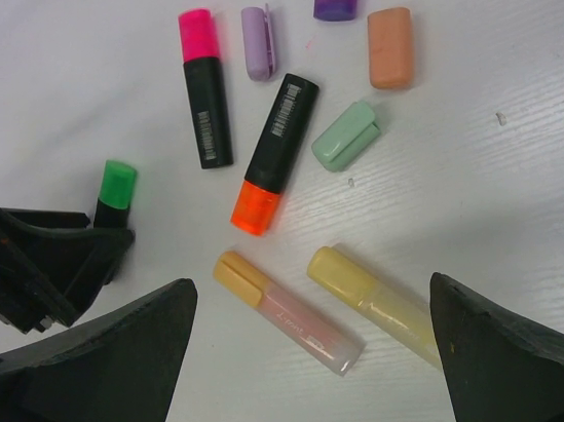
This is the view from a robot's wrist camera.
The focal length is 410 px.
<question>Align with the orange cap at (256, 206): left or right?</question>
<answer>left</answer>
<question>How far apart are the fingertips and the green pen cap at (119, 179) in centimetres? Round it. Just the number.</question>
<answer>23</answer>
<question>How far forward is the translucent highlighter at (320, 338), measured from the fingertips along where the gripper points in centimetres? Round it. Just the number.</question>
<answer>3</answer>
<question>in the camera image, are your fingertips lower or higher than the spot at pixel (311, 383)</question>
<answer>higher</answer>
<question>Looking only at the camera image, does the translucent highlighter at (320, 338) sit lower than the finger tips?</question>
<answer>yes</answer>
